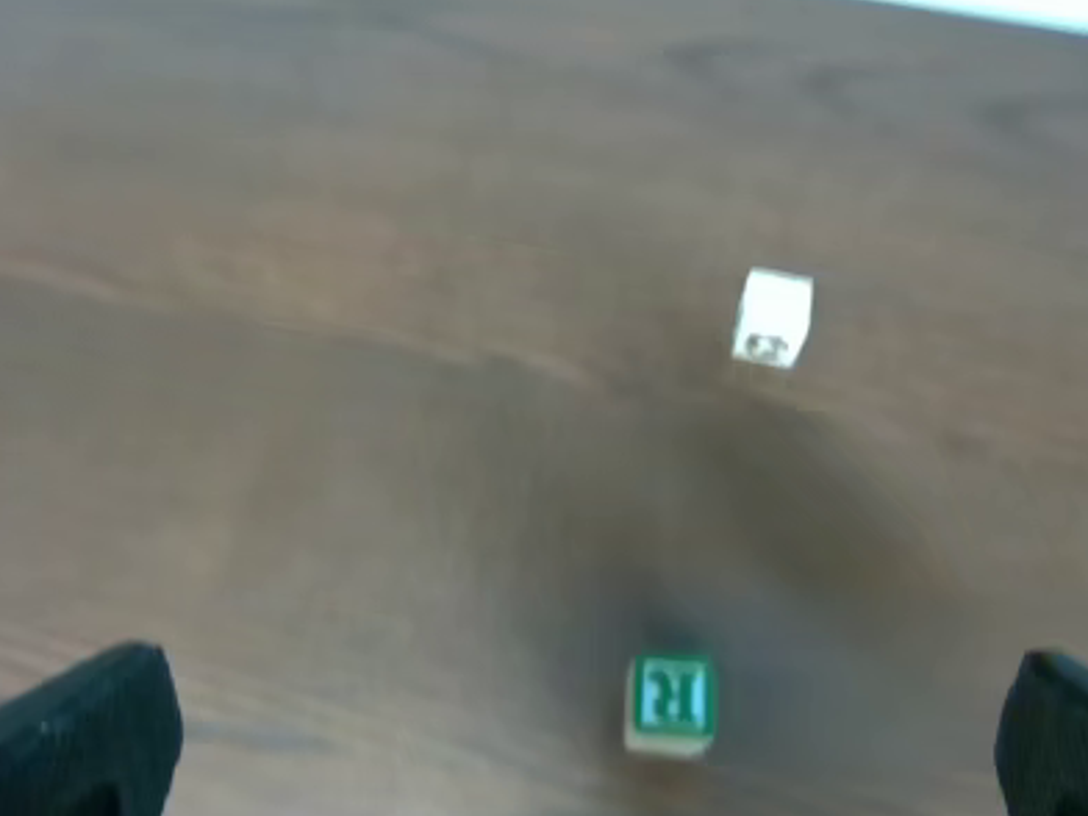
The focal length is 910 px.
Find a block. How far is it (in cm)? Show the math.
Pixel: (670, 695)
Endpoints: (628, 704), (717, 704)
Apparent size = 717 − 628 = 89 px
Real size ≈ 3.3 cm
Depth = focal length × real size / apparent size = 910 × 3.3 / 89 = 33.7 cm
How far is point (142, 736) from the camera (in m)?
0.090
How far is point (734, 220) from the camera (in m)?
0.497
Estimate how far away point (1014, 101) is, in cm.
56.1
